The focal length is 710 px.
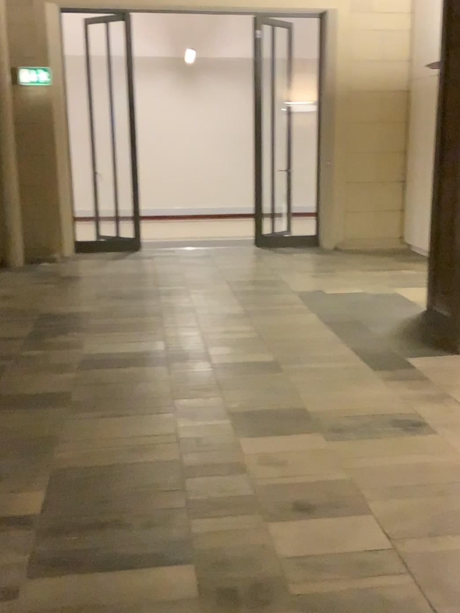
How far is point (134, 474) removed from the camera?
329 centimetres

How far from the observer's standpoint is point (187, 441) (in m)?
3.64

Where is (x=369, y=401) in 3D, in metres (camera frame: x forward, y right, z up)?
(4.17, 0.82, -0.56)

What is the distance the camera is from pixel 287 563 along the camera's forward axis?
2598mm

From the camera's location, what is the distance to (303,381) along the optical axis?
14.8 ft

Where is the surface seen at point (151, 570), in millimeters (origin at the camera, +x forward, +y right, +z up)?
(2569, -280, -941)

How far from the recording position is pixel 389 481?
10.5 ft

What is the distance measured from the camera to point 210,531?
2.82 meters

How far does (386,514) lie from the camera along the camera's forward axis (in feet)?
9.61

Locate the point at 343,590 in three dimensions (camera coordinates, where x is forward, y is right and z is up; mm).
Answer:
(2443, 388, -970)

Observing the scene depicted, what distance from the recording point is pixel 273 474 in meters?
3.29

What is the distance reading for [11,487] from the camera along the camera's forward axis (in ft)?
10.4
